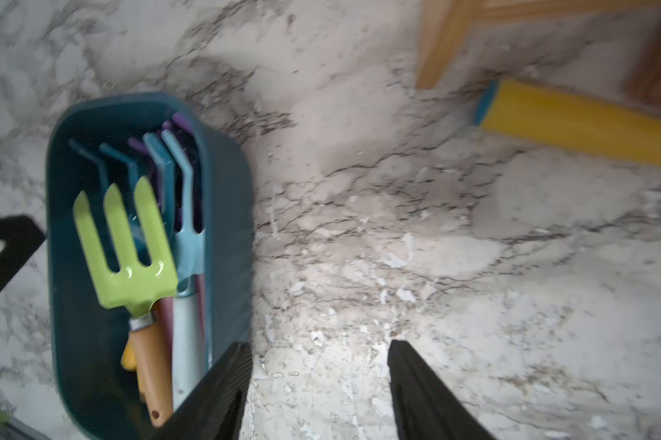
Determine whether the yellow handle located at (x=568, y=124) is positioned to the right of the gripper in the frame.
Answer: Yes.
Can you tell me the distance from the gripper's fingers to the rake located at (x=129, y=246)? Give it in cm.
Answer: 16.9 centimetres.
Vertically, in the tool's frame, how far is it from the tool tip's line to the yellow handle located at (x=568, y=124)? Give it in cm.
Answer: 7.1 centimetres up.
Estimate how much forward motion is left before the fingertips draw even with the yellow handle located at (x=568, y=124). Give it in cm.
Answer: 7.1 centimetres.
